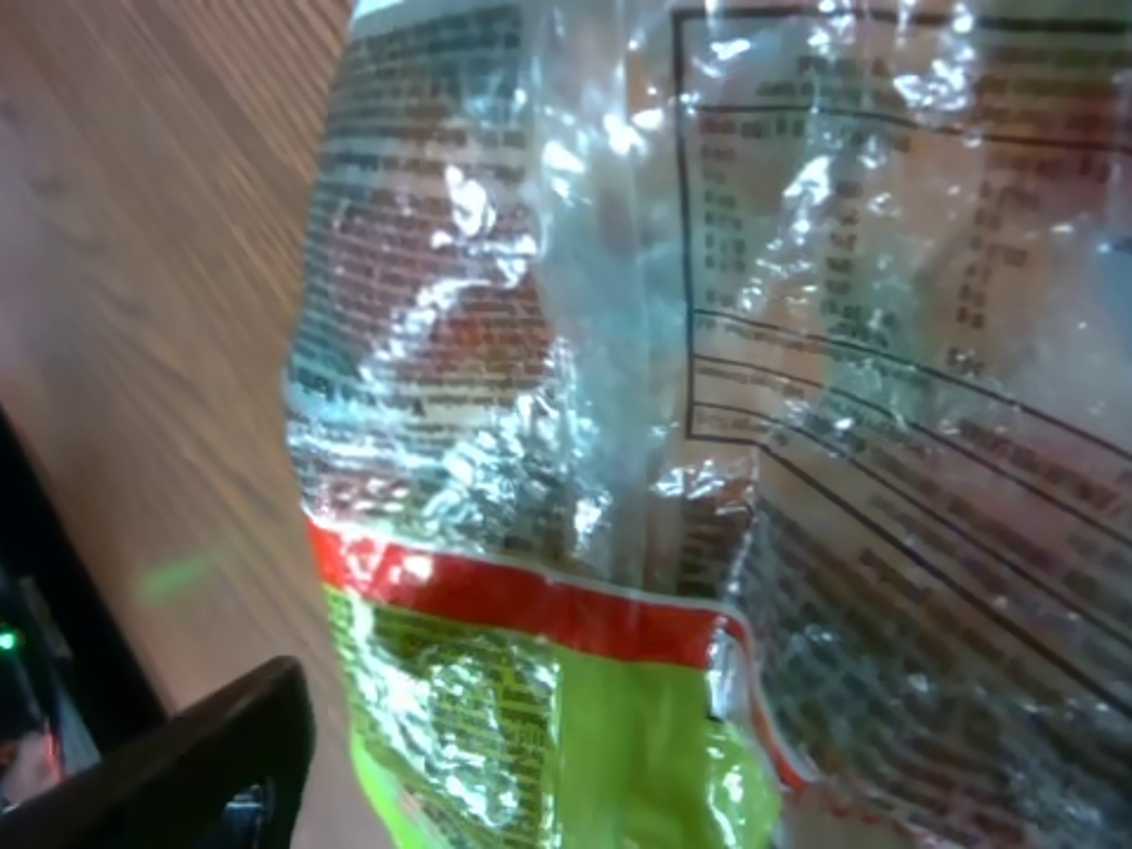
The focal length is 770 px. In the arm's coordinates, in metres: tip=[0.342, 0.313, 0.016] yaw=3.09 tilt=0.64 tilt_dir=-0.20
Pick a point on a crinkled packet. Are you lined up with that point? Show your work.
Crinkled packet: pixel (819, 425)
Where the gripper would land if lowered vertically: (621, 702)
Error right in the image ≈ 0.018 m
Error up in the image ≈ 0.037 m
Image right, in the arm's axes = (cos(yaw), sin(yaw)) = (cos(3.09), sin(3.09)) = (-0.999, 0.052)
Image up, in the arm's axes = (-sin(yaw), cos(yaw)) = (-0.052, -0.999)
Move = error right × image right + error up × image up = 0.018 × (-0.999, 0.052) + 0.037 × (-0.052, -0.999) = (-0.020, -0.036) m
Goal = tip + move = (0.342, 0.313) + (-0.020, -0.036) = (0.322, 0.277) m
Length of the move = √((-0.020)² + (-0.036)²) = 0.041 m
Lined up (within 0.02 m)? 0.041 ≥ 0.02, so no
